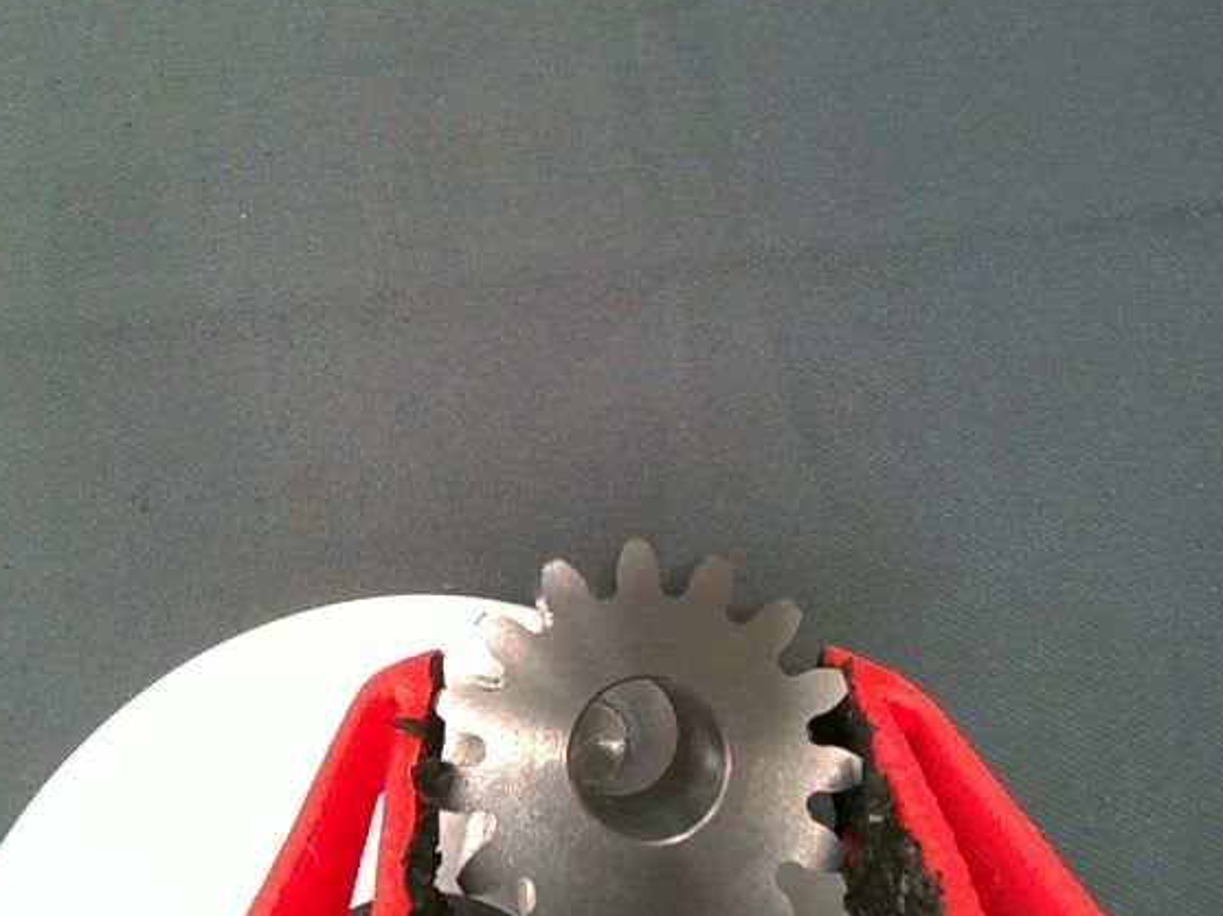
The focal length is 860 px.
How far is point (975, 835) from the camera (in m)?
0.073
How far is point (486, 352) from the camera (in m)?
0.151
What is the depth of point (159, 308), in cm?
14.7
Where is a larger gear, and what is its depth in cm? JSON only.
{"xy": [591, 831], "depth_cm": 7.7}
